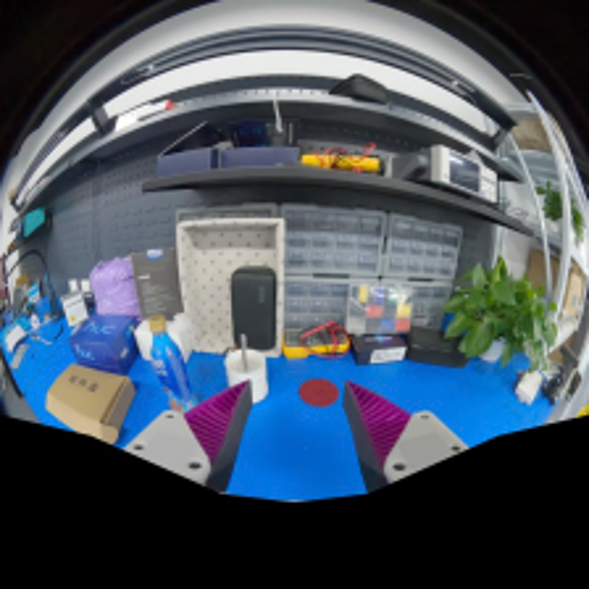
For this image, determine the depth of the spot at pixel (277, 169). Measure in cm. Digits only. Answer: 38.8
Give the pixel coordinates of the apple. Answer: no apple in this image
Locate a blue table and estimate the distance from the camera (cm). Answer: (295, 453), 33.3 cm
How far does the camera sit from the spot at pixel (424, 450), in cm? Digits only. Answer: 6.1
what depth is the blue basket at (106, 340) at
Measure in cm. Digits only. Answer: 41.5
